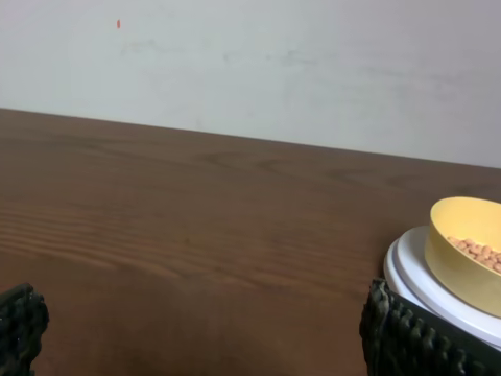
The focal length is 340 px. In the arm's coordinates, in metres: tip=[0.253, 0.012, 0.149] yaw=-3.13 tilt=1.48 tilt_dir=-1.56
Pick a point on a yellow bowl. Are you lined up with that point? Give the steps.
Yellow bowl: pixel (483, 220)
Going straight down, the gripper lands: below the picture
Offset right in the picture ≈ 0.274 m
Offset up in the picture ≈ 0.196 m
Picture right, in the arm's axes = (cos(yaw), sin(yaw)) = (cos(-3.13), sin(-3.13)) = (-1.000, -0.012)
Picture up, in the arm's axes = (-sin(yaw), cos(yaw)) = (0.012, -1.000)
Move = offset right × picture right + offset up × picture up = 0.274 × (-1.000, -0.012) + 0.196 × (0.012, -1.000) = (-0.272, -0.199) m
Target = tip + move = (0.253, 0.012) + (-0.272, -0.199) = (-0.019, -0.187) m
Distance to move = √((-0.272)² + (-0.199)²) = 0.337 m
Lined up (within 0.02 m)? 0.337 ≥ 0.02, so no
